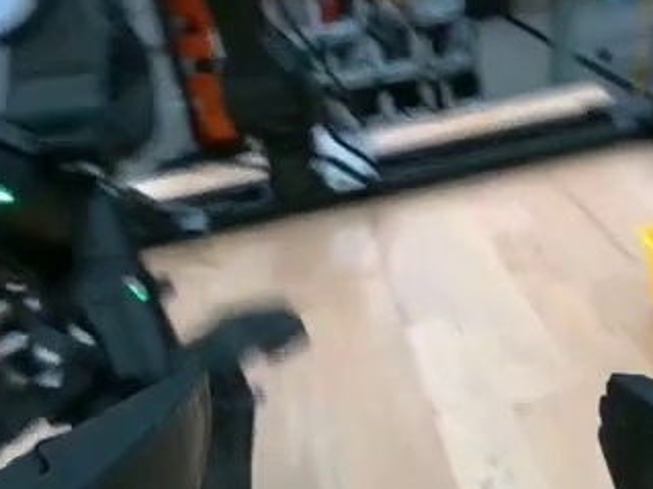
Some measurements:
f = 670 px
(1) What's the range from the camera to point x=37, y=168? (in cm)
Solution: 28.9 cm
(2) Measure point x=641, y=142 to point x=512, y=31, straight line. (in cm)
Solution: 342.1 cm
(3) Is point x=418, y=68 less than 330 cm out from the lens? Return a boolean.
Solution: true
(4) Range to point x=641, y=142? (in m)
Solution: 0.661 m
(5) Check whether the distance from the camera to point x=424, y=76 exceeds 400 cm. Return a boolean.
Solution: false
